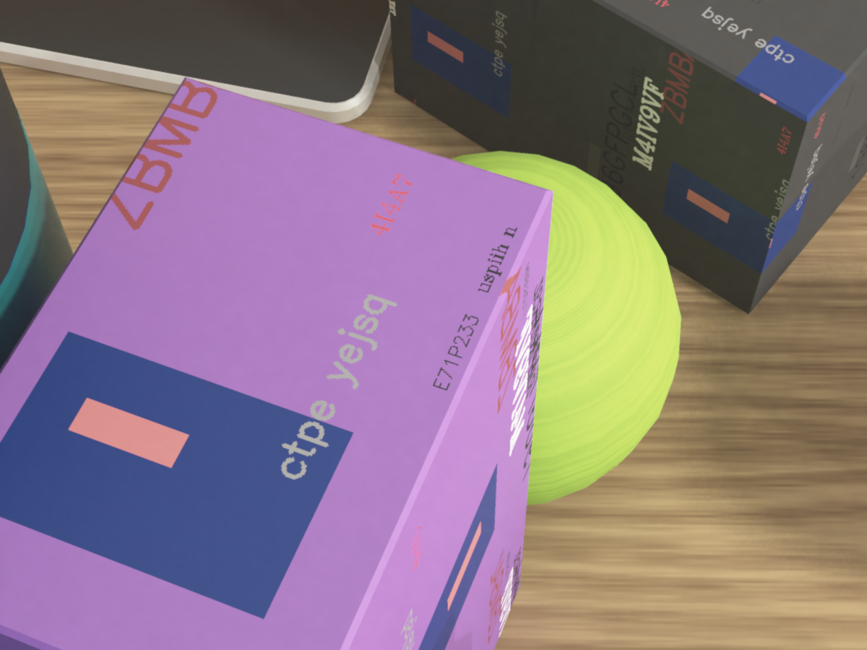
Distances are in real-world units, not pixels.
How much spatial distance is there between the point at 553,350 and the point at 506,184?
0.09 meters

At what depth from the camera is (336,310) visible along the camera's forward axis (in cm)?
21.3

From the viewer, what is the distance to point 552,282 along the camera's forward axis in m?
0.31

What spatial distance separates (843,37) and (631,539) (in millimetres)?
126

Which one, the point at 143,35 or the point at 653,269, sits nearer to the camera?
the point at 653,269

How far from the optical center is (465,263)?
0.711 ft

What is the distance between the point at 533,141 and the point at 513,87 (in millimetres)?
18

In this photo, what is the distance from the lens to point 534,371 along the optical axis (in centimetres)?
26.5

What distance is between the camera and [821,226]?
40.8cm

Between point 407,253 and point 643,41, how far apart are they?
0.484 ft

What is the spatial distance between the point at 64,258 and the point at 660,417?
180 millimetres

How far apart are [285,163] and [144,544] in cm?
6.3

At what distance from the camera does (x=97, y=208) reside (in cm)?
41.6

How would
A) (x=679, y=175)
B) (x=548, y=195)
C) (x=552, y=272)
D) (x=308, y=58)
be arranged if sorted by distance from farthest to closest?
(x=308, y=58)
(x=679, y=175)
(x=552, y=272)
(x=548, y=195)

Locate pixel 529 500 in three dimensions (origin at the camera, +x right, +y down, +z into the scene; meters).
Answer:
(0.021, 0.039, 0.338)

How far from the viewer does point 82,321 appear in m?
0.21

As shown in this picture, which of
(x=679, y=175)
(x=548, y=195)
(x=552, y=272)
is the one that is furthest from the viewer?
(x=679, y=175)

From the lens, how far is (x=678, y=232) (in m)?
0.39

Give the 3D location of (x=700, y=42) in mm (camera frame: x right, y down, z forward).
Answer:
(60, -63, 338)

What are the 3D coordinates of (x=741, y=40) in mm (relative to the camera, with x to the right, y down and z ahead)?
(69, -64, 339)

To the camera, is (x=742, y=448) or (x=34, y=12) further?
(x=34, y=12)

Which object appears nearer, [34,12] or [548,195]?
[548,195]

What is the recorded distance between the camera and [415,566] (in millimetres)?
215
